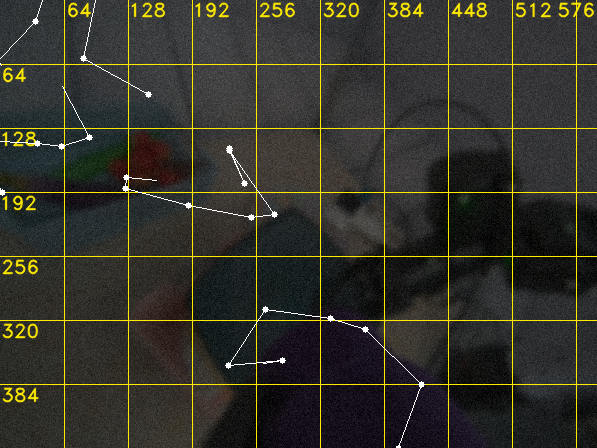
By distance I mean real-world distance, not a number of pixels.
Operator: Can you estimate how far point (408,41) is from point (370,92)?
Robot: 14.0 cm or so.
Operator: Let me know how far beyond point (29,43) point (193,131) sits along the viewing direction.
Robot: I'd say 26.5 cm.
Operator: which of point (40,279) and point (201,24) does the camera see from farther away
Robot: I'd go with point (201,24).
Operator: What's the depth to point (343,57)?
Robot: It's roughly 75.2 cm from the lens.
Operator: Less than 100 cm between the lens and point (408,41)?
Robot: yes
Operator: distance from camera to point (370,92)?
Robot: It's 75.8 cm away.
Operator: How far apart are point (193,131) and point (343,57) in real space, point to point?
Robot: Estimated: 47.5 cm.
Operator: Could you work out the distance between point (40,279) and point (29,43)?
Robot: approx 31.1 cm
